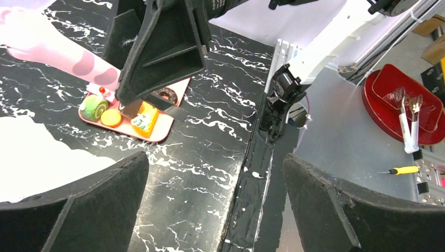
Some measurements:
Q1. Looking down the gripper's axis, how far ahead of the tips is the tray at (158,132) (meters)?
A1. 0.269 meters ahead.

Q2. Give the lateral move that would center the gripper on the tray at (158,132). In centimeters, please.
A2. Should be 14.6 centimeters to the left.

